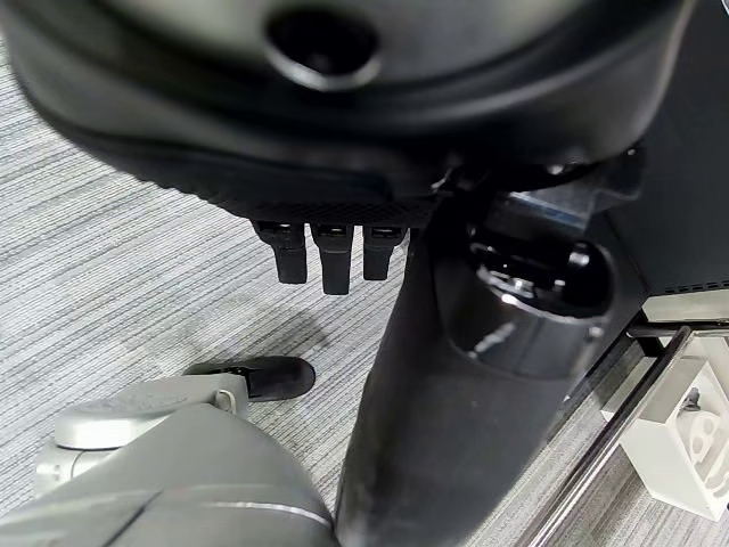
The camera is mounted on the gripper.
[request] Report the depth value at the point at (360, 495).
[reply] 97 millimeters
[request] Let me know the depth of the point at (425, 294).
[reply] 71 millimeters
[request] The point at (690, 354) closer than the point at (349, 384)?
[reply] no
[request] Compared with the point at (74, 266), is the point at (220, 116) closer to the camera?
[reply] yes
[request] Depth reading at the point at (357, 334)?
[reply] 624 millimeters
